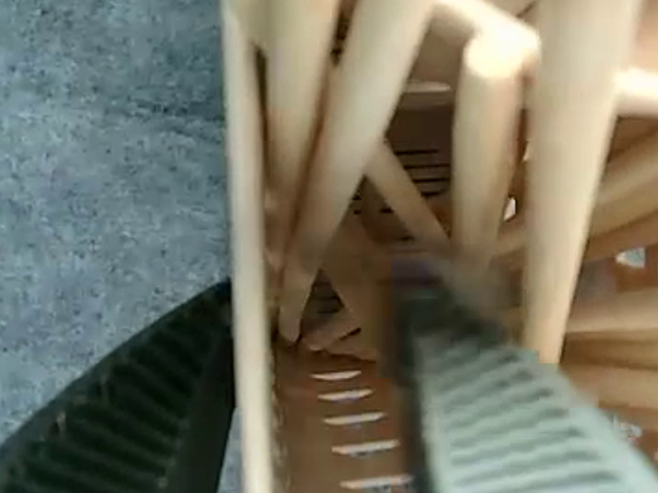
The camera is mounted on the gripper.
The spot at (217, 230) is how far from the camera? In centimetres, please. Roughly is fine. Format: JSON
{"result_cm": 25}
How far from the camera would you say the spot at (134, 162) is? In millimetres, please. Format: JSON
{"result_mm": 247}
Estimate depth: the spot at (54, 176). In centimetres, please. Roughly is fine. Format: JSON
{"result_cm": 25}
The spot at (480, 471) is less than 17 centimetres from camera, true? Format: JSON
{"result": true}
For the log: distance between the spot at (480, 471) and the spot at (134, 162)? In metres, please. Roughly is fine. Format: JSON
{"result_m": 0.18}
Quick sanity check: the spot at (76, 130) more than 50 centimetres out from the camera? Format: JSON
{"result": false}
